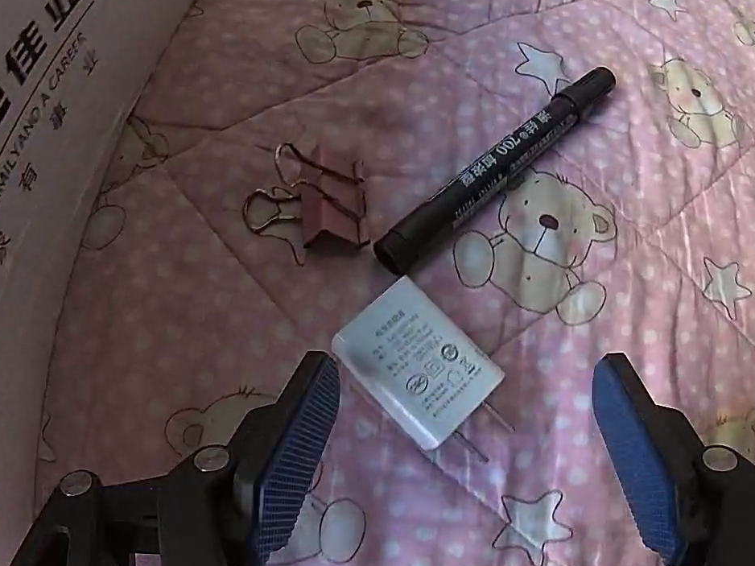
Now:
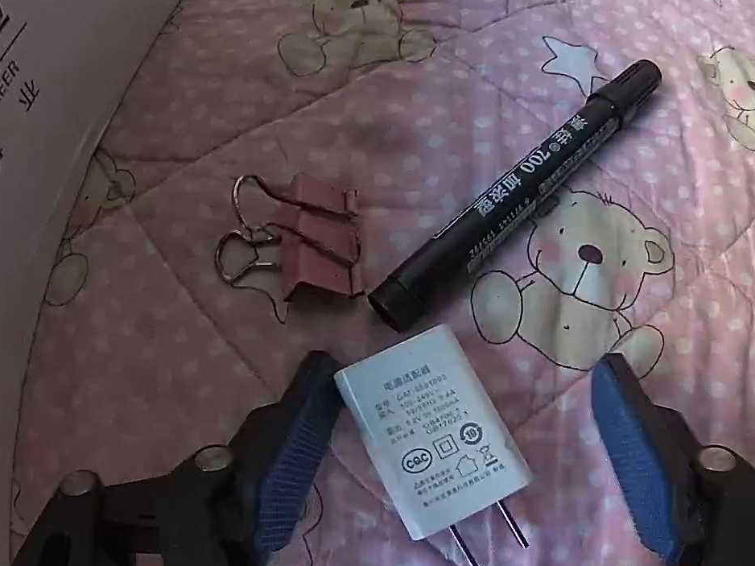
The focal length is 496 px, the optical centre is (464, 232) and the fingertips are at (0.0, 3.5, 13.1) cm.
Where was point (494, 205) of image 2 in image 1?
[475, 178]
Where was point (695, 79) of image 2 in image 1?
[645, 84]
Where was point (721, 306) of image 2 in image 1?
[655, 270]
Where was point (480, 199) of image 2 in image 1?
[463, 173]
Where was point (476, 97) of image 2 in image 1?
[461, 90]
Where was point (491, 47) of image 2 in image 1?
[475, 48]
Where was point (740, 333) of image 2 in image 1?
[670, 294]
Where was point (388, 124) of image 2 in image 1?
[389, 108]
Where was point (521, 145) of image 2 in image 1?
[497, 131]
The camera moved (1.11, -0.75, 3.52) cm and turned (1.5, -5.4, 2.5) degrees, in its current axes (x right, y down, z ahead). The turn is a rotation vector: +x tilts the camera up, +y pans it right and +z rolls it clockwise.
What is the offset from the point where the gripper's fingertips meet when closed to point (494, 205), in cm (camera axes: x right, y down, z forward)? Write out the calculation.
Match in image 1: (475, 178)
Lens distortion: small
Without the rotation = (475, 178) rotated by (-1.5, 5.4, -2.5) degrees = (520, 189)
Shift in x = 520 − 494 = 26 px
Pixels from centre = 520 − 464 = 56 px
Depth = (focal length × move right − pixels from centre × move ahead) ÷ shift = (496 × 1.11 − 56 × 3.52) ÷ 26 = (550.56 − 197.12) ÷ 26 = 353.44 ÷ 26 = 13.6 cm
Right of the camera = (x − centre x) × depth ÷ focal length = (494 − 464) × 13.6 ÷ 496 = 0.8 cm
Down from the camera = (y − centre y) × depth ÷ focal length = (205 − 232) × 13.6 ÷ 496 = -0.7 cm
From the fingertips = (right, down, depth) − fingertips = (0.8, -0.7, 13.6) − (0.0, 3.5, 13.1) = (0.8, -4.2, 0.5) cm
Between the fingers? no
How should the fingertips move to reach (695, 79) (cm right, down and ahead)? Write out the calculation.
Match in image 1: (645, 84)
Lens distortion: too large to triangulate
Depth ≈ 19.0 cm
Right of the camera ≈ 9.9 cm
Down from the camera ≈ -6.6 cm
From the fingertips = (right, down, depth) − fingertips = (9.9, -6.6, 19.0) − (0.0, 3.5, 13.1) = (9.9, -10.1, 5.9) cm
Between the fingers? no
